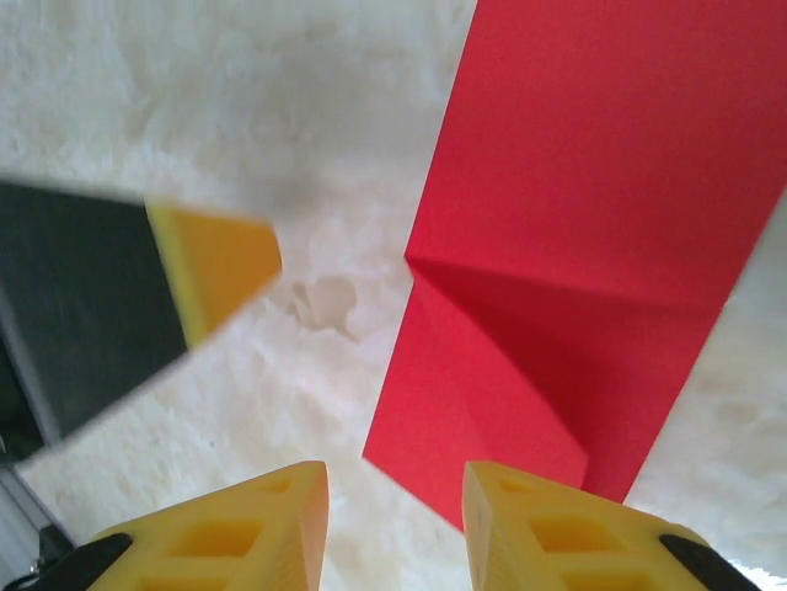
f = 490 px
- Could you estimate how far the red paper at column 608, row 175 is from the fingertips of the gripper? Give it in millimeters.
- roughly 107 mm
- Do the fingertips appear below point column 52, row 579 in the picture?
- no
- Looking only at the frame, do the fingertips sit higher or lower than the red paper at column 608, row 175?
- lower
